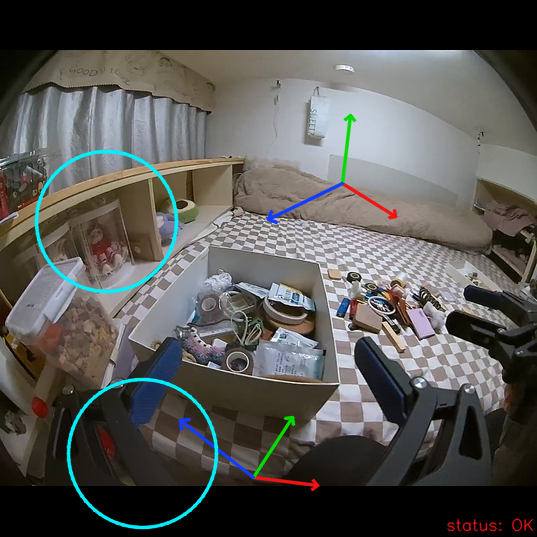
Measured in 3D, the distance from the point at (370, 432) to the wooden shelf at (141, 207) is 71 cm.
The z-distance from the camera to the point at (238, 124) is 113 cm.
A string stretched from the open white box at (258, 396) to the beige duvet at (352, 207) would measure 114 cm.
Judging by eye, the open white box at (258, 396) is 22 cm from the camera.
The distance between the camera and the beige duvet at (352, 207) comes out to 107 cm.
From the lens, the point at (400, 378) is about 7 cm away.
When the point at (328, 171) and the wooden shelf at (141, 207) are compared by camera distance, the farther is the point at (328, 171).
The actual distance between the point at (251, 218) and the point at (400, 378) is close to 103 cm.
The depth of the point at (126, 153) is 59 cm.
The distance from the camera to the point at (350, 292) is 56 cm.
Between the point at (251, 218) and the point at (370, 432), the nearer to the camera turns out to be the point at (370, 432).
